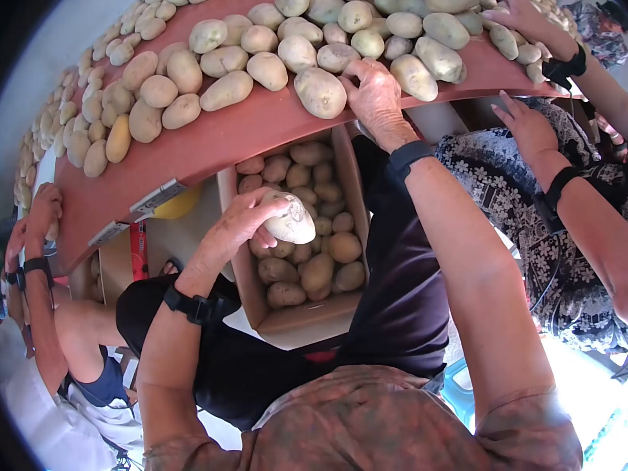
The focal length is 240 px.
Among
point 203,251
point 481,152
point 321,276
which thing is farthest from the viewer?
point 321,276

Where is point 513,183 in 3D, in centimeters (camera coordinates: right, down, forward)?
(33.0, -9.3, 29.6)

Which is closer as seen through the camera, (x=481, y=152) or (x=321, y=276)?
(x=481, y=152)

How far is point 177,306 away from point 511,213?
1.786ft

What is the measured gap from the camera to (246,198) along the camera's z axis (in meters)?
0.306

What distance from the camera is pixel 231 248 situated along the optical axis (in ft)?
0.919

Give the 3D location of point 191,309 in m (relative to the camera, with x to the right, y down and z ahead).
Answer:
(-0.148, 0.086, 0.252)

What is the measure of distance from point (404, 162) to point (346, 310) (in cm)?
33.3

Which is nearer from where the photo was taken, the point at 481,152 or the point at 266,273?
the point at 481,152

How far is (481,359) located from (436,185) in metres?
0.179

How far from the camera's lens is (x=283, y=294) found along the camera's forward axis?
0.526 metres

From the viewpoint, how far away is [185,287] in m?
0.251

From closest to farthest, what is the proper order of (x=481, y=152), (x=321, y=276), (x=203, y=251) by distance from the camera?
(x=203, y=251) < (x=481, y=152) < (x=321, y=276)

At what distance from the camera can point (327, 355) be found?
401 millimetres

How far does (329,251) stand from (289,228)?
223 mm

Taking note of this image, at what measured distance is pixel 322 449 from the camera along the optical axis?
16.7cm

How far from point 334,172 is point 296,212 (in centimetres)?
30.5

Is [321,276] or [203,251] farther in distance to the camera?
[321,276]

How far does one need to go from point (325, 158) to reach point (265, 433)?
579 millimetres

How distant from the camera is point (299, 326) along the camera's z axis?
0.463 m

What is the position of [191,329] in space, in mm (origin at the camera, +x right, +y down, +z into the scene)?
(-153, 112, 252)

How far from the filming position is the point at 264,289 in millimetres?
557

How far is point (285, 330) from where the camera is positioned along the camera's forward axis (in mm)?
460
